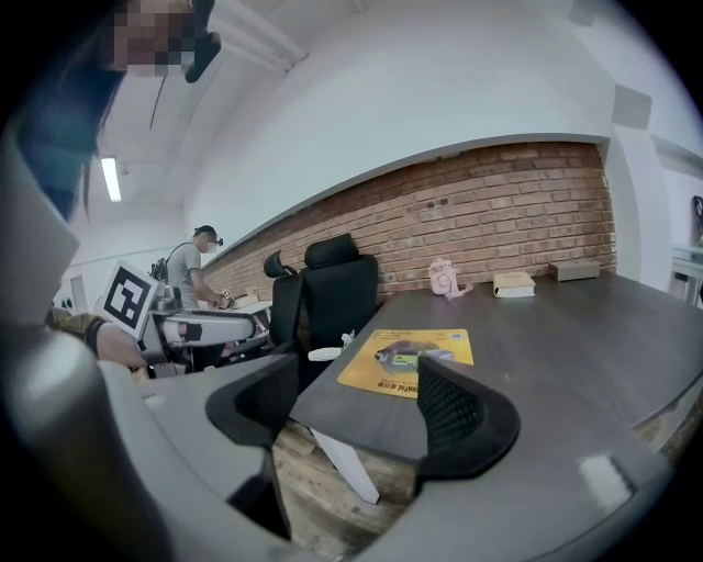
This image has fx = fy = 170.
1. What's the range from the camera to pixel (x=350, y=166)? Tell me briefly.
0.781 m, roughly.
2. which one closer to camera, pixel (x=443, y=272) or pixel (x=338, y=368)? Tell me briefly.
The nearer one is pixel (x=338, y=368).
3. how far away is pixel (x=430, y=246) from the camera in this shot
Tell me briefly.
I'd say 0.820 m.
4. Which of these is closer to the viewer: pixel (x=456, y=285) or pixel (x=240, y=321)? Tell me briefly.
Pixel (x=240, y=321), by the look of it.
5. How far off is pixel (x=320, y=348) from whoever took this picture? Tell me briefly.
Its depth is about 0.984 m.
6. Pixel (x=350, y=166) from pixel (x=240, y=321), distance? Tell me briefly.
I'd say 0.894 m.
